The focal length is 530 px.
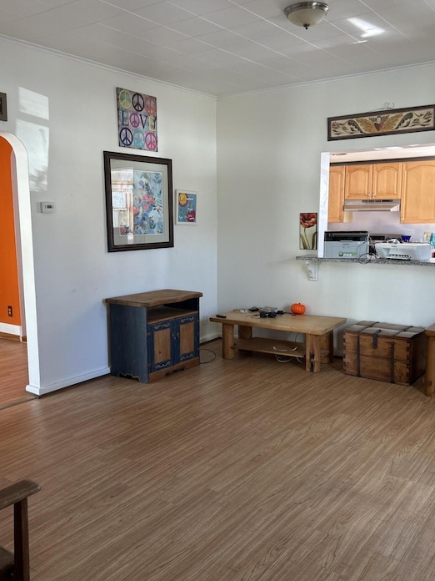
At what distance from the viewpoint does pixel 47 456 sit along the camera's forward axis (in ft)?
10.7

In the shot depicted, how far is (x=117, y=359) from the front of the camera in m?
4.81

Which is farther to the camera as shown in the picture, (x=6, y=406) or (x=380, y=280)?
(x=380, y=280)

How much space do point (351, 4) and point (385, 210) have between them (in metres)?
4.02

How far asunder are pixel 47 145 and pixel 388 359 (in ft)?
10.9

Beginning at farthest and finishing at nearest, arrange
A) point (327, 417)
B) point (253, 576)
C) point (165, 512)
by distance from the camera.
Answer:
point (327, 417) > point (165, 512) > point (253, 576)

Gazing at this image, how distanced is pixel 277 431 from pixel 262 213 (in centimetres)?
277

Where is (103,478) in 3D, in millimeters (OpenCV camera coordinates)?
(-633, 1047, 2955)

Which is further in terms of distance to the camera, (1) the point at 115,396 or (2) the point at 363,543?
(1) the point at 115,396

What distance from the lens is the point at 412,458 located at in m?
3.12

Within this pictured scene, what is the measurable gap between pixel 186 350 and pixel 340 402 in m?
1.58

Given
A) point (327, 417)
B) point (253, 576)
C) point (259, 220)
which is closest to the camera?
point (253, 576)

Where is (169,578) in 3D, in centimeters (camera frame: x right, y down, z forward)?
(-19, 117, 215)

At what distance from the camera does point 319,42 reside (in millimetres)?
3940

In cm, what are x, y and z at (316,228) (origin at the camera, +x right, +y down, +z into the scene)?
(101, -63, 531)

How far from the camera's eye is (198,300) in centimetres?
520

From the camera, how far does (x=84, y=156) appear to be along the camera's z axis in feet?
14.7

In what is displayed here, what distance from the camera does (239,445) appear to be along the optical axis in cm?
334

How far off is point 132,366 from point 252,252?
1.94 metres

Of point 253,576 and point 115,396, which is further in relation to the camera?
point 115,396

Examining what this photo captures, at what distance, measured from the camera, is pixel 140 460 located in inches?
125

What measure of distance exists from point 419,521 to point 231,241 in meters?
3.92

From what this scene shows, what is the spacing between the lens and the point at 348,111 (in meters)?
4.99
